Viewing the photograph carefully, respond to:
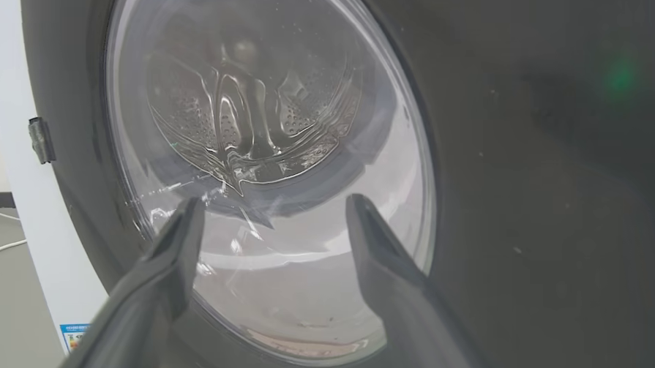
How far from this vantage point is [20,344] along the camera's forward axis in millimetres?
597

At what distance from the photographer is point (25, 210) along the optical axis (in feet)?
1.30

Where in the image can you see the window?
[264,148]

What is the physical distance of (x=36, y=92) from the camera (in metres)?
0.32

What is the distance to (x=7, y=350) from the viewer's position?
0.58 metres

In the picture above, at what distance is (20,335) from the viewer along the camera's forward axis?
0.61 meters

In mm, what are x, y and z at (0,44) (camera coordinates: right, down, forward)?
(-321, -138, 312)

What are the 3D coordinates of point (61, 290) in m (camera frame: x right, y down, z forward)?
(-0.371, 0.149, 0.461)

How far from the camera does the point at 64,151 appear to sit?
32.2 cm

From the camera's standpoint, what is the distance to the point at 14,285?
0.71m

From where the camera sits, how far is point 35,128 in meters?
0.33
